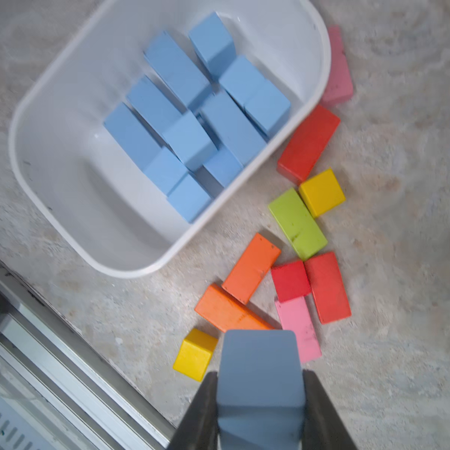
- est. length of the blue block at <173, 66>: 7cm
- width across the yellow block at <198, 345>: 3cm
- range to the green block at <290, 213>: 24cm
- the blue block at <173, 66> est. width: 3cm
